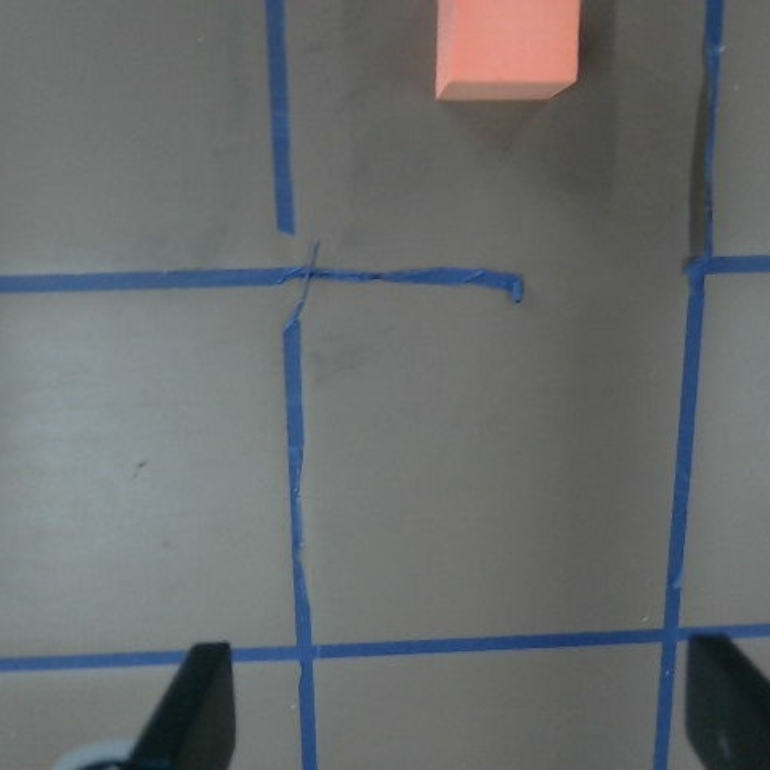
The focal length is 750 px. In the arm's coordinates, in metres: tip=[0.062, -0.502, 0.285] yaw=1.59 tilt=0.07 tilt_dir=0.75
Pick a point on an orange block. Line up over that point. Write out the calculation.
Orange block: at (509, 42)
Where the gripper would land: (400, 408)
Offset right in the image: about 0.053 m
Offset up in the image: about 0.187 m
Image right, in the arm's axes = (cos(yaw), sin(yaw)) = (cos(1.59), sin(1.59)) = (-0.019, 1.000)
Image up, in the arm's axes = (-sin(yaw), cos(yaw)) = (-1.000, -0.019)
Move = offset right * image right + offset up * image up = 0.053 * (-0.019, 1.000) + 0.187 * (-1.000, -0.019) = (-0.188, 0.049) m
Goal = tip + move = (0.062, -0.502) + (-0.188, 0.049) = (-0.126, -0.453) m
Distance to move = sqrt((-0.188)^2 + 0.049^2) = 0.194 m
Already lined up (within 0.02 m)? 0.194 >= 0.02, so no
